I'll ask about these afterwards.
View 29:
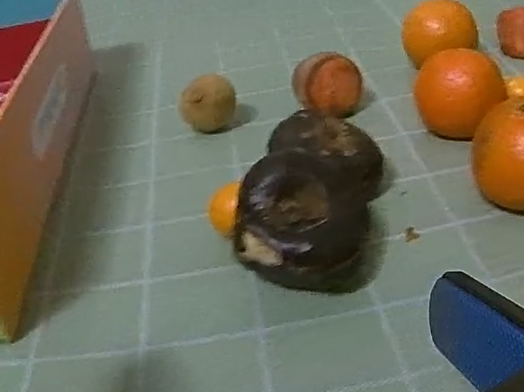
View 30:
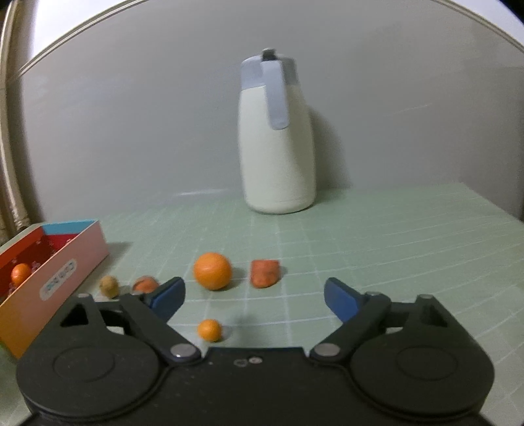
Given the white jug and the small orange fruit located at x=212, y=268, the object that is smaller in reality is the small orange fruit.
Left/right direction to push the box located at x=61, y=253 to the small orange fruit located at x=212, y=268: right.
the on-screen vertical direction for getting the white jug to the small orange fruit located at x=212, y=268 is down
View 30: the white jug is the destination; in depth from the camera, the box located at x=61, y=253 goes farther
